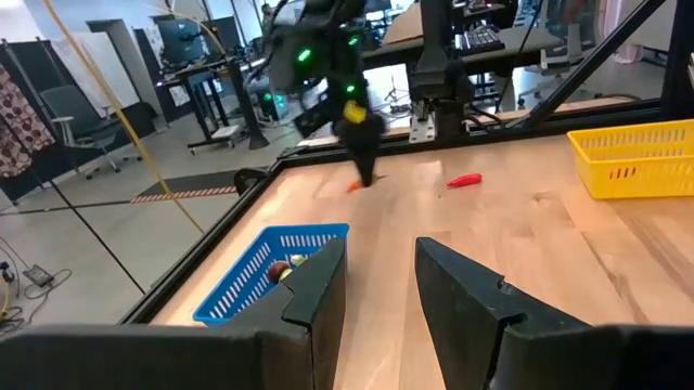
To move the yellow basket located at column 656, row 161 farther from the middle of the picture, which way would it have to go, right or left?
a. left
b. right
b. right
Which direction, left or right, would a camera pan that heads toward the yellow basket located at column 656, row 161?
a. left
b. right
b. right
